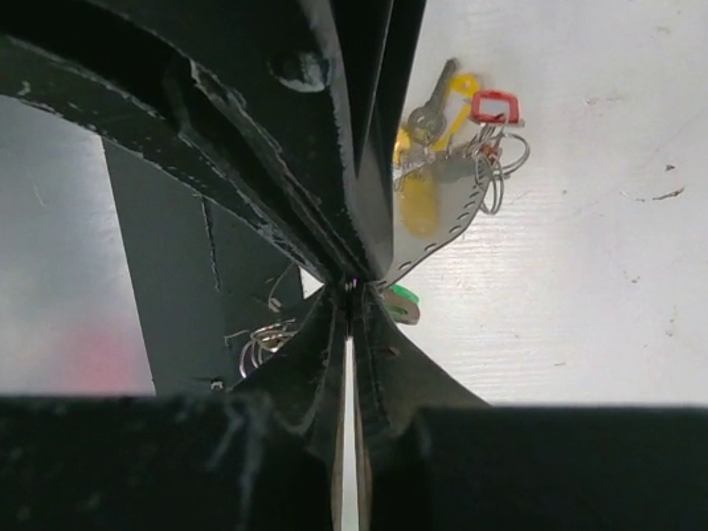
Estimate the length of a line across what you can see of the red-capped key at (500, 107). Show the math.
Real size ≈ 2.7 cm
Edge pixels: (472, 106), (518, 108)
Apparent size = √((518 − 472)² + (108 − 106)²) = 46 px
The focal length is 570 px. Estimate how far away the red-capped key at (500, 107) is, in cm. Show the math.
Distance from the camera = focal length × real size ÷ apparent size = 570 × 2.7 ÷ 46 = 33.5 cm
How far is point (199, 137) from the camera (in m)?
0.09
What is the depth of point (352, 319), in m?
0.12
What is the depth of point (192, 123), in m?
0.08
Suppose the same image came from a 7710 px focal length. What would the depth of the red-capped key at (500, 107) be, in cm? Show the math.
Distance from the camera = focal length × real size ÷ apparent size = 7710 × 2.7 ÷ 46 = 452.5 cm
